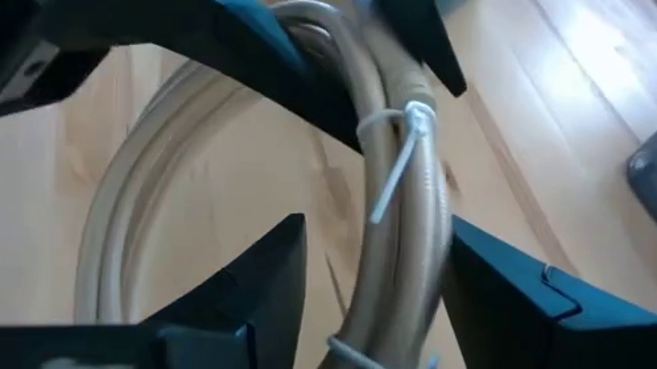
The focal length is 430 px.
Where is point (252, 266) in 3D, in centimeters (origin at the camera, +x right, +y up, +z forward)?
(-1.3, -1.4, 7.6)

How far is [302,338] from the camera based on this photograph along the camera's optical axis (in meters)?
0.21

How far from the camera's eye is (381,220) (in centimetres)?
8.3

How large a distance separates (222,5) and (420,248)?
0.07 metres

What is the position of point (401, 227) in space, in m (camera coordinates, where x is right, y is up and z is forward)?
(0.014, -0.008, 0.083)

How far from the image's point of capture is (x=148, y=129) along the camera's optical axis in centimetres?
12.7

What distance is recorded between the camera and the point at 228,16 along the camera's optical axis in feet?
0.30

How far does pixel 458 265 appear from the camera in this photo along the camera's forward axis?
90 mm

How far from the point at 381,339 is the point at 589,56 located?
0.33 meters

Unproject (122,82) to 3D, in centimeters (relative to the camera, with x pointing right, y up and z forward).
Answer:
(-12.8, 6.4, 26.5)

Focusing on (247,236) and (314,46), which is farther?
(247,236)

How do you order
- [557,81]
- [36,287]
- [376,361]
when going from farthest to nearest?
[557,81] → [36,287] → [376,361]

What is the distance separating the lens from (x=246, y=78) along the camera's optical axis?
0.322 ft

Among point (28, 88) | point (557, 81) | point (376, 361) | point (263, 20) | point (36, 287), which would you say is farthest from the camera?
point (557, 81)

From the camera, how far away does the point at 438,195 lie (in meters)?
0.08

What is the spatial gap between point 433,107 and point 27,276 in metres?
0.21

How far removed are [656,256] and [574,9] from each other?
213 millimetres

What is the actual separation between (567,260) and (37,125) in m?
0.31

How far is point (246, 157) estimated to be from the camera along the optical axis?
0.25 m

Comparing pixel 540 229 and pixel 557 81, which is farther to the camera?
pixel 557 81

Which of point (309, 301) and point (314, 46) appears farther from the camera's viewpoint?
point (309, 301)

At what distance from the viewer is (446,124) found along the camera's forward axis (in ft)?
0.90

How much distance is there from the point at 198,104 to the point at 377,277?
0.07m
